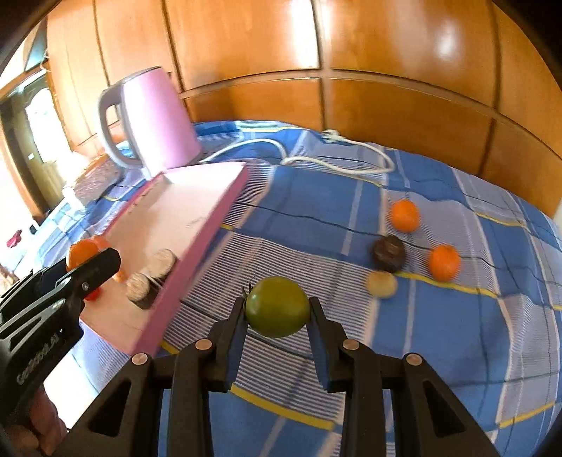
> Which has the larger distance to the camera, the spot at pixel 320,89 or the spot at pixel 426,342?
The spot at pixel 320,89.
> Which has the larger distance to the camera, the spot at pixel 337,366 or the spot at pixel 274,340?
The spot at pixel 274,340.
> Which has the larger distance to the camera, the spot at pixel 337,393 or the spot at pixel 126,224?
The spot at pixel 126,224.
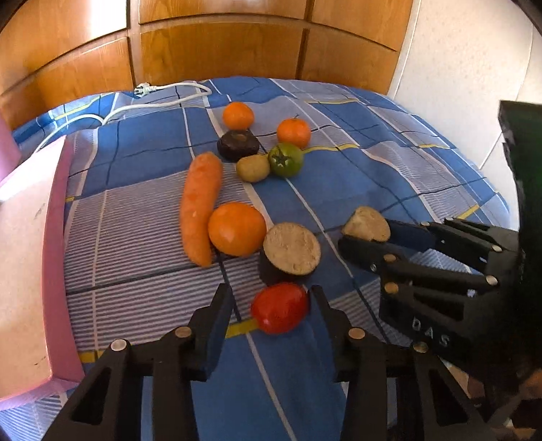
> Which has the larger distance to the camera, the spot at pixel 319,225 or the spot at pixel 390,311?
The spot at pixel 319,225.
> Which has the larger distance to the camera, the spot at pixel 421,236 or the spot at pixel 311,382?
The spot at pixel 421,236.
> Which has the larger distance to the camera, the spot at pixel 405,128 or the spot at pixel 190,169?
The spot at pixel 405,128.
